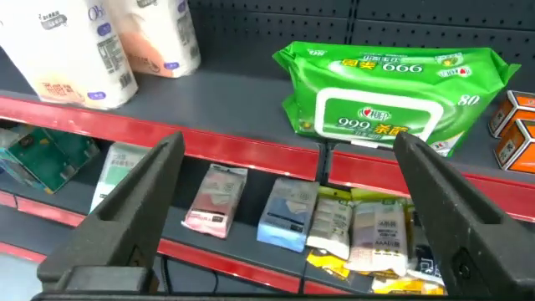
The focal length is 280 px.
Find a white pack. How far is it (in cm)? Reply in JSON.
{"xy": [378, 254], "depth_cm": 57.5}
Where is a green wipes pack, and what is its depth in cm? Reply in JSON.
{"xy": [374, 92], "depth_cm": 25.9}
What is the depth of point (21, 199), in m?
0.821
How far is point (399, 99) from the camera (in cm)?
25.3
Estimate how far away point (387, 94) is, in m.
0.256
